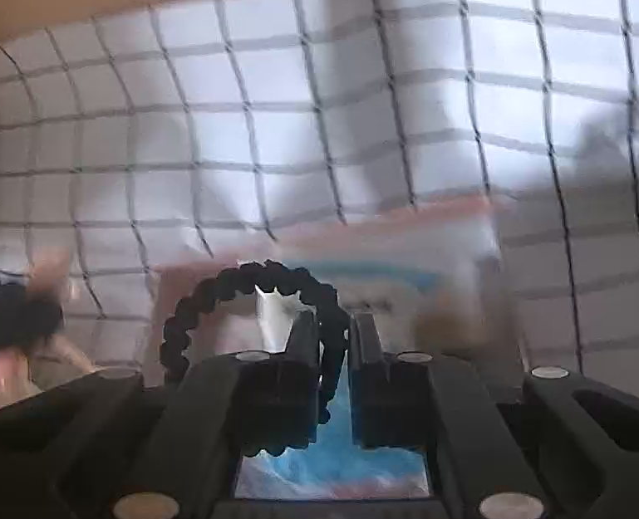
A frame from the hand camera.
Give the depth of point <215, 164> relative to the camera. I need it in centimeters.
38.6 cm

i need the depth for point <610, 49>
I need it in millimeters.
280 mm

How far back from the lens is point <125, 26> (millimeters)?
352 mm

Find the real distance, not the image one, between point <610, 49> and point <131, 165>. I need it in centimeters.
30.7 cm

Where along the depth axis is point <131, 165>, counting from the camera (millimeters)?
399 mm

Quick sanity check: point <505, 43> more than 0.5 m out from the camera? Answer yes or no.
No

